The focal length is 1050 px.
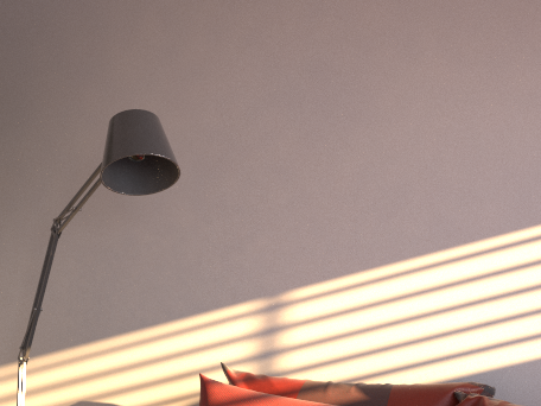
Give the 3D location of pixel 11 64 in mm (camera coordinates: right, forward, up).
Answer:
(-835, 3580, 444)

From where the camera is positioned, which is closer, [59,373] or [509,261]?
[509,261]

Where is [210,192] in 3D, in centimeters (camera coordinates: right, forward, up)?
(-18, 325, 3)

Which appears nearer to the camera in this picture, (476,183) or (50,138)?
(476,183)

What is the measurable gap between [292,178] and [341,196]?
0.16 meters

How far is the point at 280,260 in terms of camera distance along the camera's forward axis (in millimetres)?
3140

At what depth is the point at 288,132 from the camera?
10.4 feet

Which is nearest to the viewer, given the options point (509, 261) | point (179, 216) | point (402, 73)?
point (509, 261)

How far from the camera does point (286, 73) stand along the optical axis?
10.5ft

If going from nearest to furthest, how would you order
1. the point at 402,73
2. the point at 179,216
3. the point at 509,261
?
1. the point at 509,261
2. the point at 402,73
3. the point at 179,216

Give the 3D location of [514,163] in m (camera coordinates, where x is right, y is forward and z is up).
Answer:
(0.68, 2.90, 0.11)

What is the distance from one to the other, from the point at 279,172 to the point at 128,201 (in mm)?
509

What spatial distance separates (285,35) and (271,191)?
18.7 inches

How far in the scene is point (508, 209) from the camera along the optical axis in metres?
2.89

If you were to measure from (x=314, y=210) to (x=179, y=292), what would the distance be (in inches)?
19.7

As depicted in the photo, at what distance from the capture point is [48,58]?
11.6 ft

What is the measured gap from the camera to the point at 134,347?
3.29 meters

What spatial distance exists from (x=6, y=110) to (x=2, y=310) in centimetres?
65

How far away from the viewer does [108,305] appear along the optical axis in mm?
3343

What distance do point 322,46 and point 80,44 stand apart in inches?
32.4

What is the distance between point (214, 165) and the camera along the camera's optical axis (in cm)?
326

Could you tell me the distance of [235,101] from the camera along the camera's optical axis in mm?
3255

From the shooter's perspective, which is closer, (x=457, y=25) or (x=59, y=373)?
(x=457, y=25)
